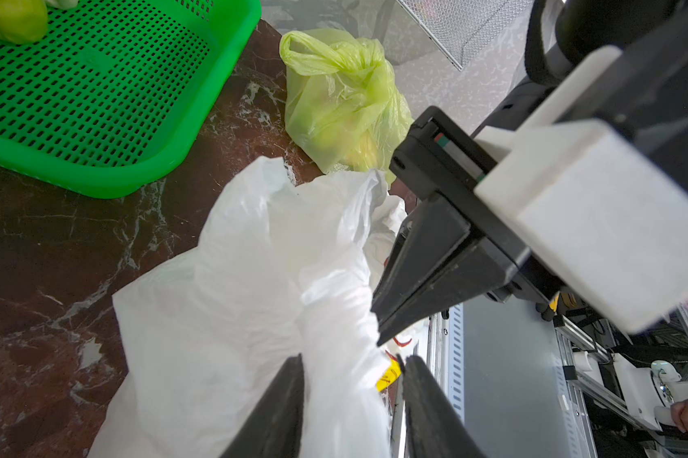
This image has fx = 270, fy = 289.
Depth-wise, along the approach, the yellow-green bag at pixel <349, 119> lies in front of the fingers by 37.0 cm.
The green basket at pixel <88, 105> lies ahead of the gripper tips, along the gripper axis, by 25.3 cm.
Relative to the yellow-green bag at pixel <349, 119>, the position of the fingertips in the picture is lower.
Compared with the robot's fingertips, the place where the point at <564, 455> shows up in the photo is lower.
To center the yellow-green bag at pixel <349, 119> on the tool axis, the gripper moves 0.7 cm left and 2.2 cm up.
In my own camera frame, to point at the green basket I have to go up.
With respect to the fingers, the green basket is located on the left.
